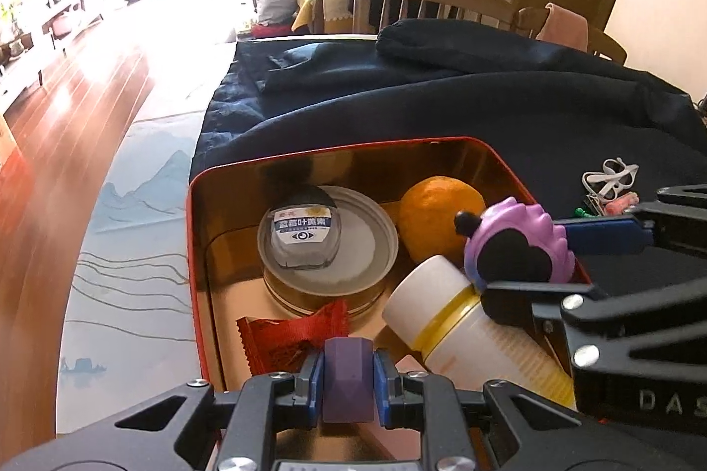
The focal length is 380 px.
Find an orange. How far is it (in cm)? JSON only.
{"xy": [430, 205], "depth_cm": 18.9}
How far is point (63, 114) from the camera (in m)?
1.61
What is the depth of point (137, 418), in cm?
7.4
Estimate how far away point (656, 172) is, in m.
0.35
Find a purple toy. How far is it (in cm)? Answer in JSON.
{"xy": [515, 241], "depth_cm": 14.0}
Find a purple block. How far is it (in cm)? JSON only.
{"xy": [347, 402], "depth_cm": 13.7}
